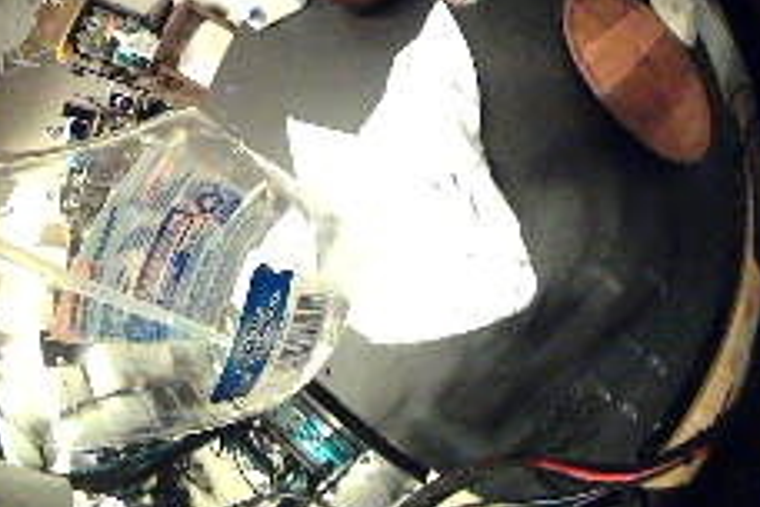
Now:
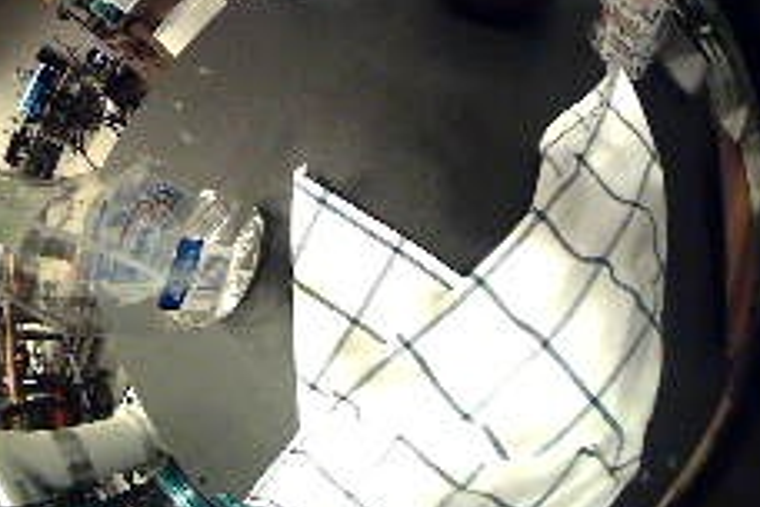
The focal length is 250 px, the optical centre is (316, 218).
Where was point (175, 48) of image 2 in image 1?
[202, 77]
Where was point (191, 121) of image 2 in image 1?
[234, 117]
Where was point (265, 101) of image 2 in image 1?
[271, 94]
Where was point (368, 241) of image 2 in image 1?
[320, 134]
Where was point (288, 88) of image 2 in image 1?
[281, 84]
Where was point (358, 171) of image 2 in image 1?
[317, 112]
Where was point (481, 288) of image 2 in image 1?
[365, 135]
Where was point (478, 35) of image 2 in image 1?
[368, 22]
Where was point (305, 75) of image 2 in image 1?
[288, 75]
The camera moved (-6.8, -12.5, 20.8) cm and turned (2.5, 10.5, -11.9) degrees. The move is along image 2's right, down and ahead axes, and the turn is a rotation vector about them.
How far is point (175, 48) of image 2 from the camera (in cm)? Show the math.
Match in image 1: (202, 77)
Lens distortion: too large to triangulate
Depth by eye ≈ 68.7 cm
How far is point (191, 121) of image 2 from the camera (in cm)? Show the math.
Match in image 1: (234, 117)
Lens distortion: too large to triangulate
Depth by eye ≈ 29.8 cm
